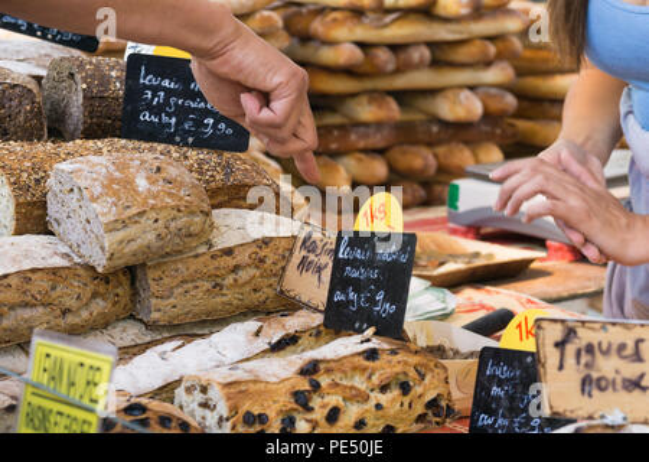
Q1. If you measured straight from the yellow price tag seen at (68, 383) to the black chalkboard price sign seen at (173, 107) with a ruler, what would you get, in inches? No need to be exact. Reply in plain English.
A1. The actual distance between the yellow price tag seen at (68, 383) and the black chalkboard price sign seen at (173, 107) is close to 20 in.

Q2. How far is the cracked crust loaf seen at (322, 390) from where the picture was taken, in inches? No need to be exact. Reply in plain English.
A2. The camera depth at the cracked crust loaf seen at (322, 390) is 41 in.

Q3. the depth at the dark rye bread loaf seen at (84, 97), in inches? No need to be exact. Reply in plain English.
A3. As far as I can tell, the dark rye bread loaf seen at (84, 97) is 55 in from the camera.

Q4. From where the camera stands, is the black chalkboard price sign seen at (173, 107) or the yellow price tag seen at (68, 383) closer? Reply in plain English.
A4. Of the black chalkboard price sign seen at (173, 107) and the yellow price tag seen at (68, 383), nearest the camera position is the yellow price tag.

Q5. What's the length of the vector from the cracked crust loaf seen at (322, 390) to the dark rye bread loaf seen at (84, 97), in inches? No need to be exact. Reply in plain English.
A5. The Euclidean distance from the cracked crust loaf seen at (322, 390) to the dark rye bread loaf seen at (84, 97) measures 20 in.

Q6. The spot at (342, 314) from the spot at (61, 270), distance, in inches? No need to be exact. Reply in plain English.
A6. The spot at (342, 314) and the spot at (61, 270) are 10 in apart.

Q7. Estimate the distance between the camera and the spot at (342, 314). In inches, please. No need to be exact. Reply in plain English.
A7. The distance from the camera to the spot at (342, 314) comes out to 45 in.

